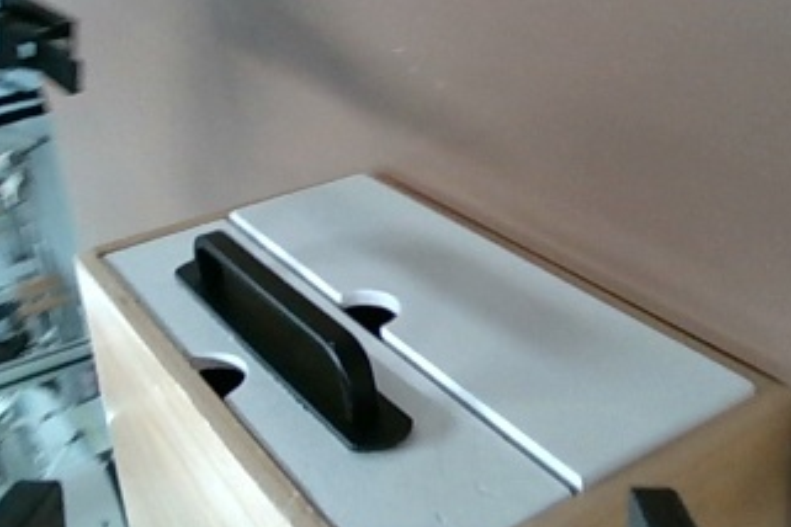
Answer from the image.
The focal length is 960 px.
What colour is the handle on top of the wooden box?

The handle is black.

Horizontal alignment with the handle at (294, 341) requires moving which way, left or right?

The handle at (294, 341)? left.

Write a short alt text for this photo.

Wooden box with a two-panel top and a handle

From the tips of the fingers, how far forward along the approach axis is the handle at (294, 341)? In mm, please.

It's 248mm.

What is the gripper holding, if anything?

Nothing visible

